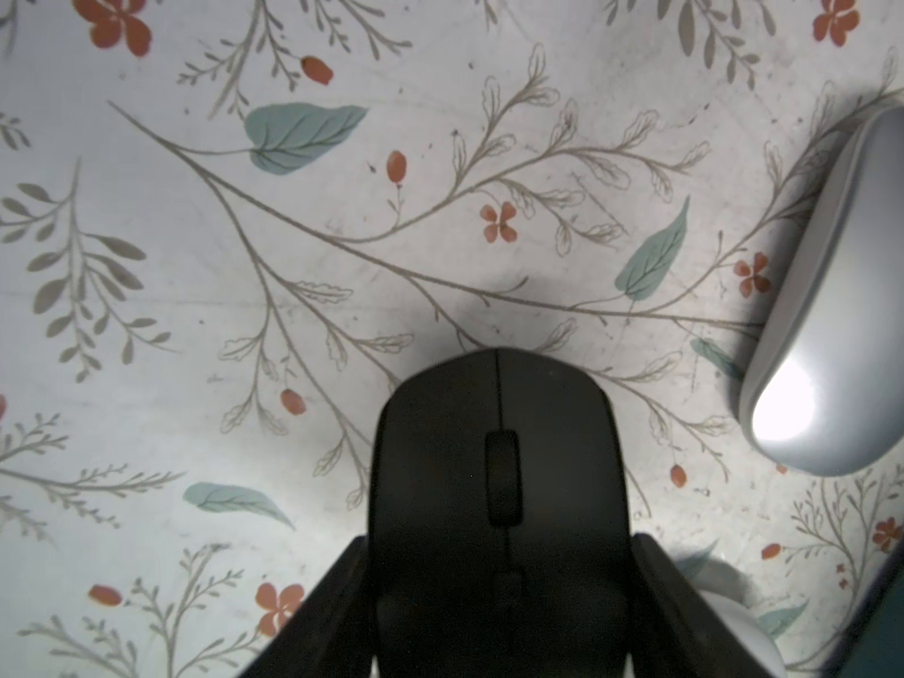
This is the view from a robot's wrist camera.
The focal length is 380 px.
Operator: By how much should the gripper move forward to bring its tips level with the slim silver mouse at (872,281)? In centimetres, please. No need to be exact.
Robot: 4 centimetres
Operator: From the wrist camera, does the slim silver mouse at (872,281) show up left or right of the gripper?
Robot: Right
